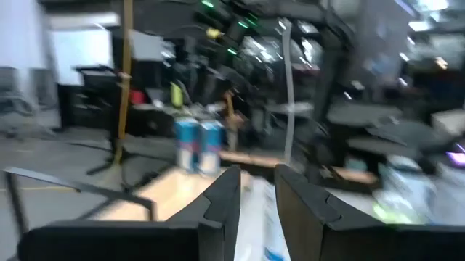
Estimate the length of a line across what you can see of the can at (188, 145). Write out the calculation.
Actual span ≈ 4.6 cm
Opposite edges: (178, 145), (197, 145)
Span in pixels = 197 − 178 = 19 px
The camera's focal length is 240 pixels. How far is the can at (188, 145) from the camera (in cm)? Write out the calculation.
Depth = focal length × actual span ÷ span in pixels = 240 × 4.6 ÷ 19 = 58.1 cm
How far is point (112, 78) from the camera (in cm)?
213.3
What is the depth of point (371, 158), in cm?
84.2
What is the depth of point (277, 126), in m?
1.184
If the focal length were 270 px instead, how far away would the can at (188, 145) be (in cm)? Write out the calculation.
Depth = focal length × actual span ÷ span in pixels = 270 × 4.6 ÷ 19 = 65.4 cm
